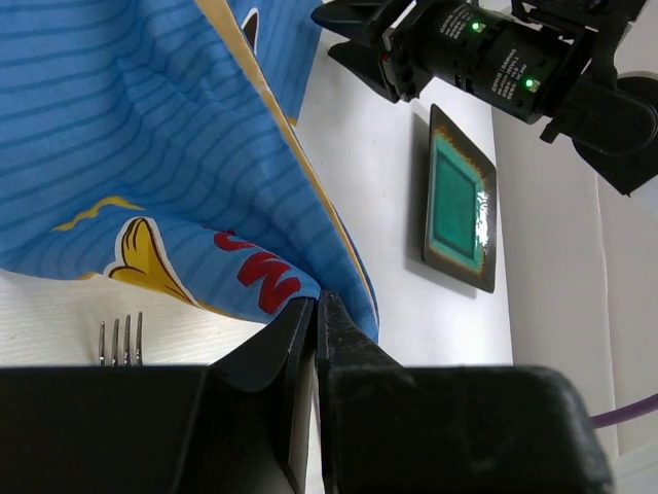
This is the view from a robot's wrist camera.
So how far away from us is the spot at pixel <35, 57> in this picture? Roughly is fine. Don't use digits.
Twenty centimetres
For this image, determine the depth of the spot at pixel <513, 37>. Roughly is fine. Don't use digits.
Twenty-seven centimetres
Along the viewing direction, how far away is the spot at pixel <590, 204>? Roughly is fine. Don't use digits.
Sixty-eight centimetres
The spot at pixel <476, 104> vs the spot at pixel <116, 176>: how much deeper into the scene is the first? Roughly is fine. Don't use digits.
Forty-seven centimetres
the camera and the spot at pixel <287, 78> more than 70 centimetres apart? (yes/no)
No
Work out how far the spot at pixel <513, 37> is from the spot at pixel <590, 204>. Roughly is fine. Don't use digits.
Fifty-two centimetres
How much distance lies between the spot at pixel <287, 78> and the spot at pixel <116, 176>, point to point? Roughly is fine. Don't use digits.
Nineteen centimetres
